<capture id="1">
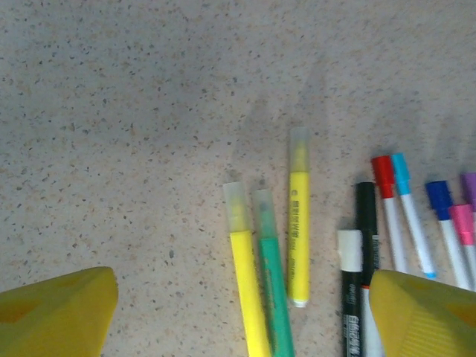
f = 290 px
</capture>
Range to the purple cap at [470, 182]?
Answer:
25.3 centimetres
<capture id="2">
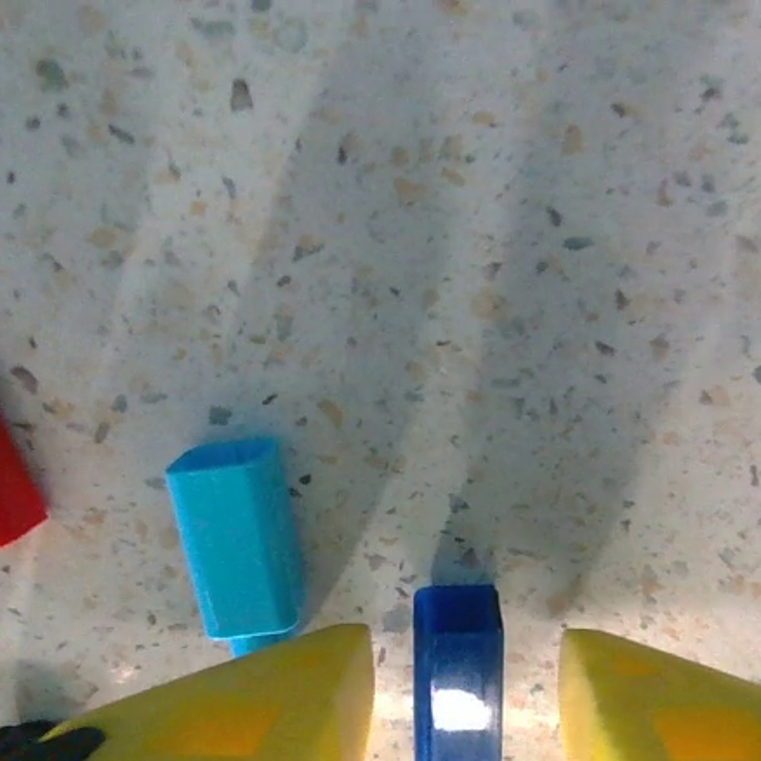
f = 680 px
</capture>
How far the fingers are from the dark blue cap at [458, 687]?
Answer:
0.5 centimetres
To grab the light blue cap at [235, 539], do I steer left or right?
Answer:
left
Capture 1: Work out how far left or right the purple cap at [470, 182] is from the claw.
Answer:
right: 20.1 centimetres
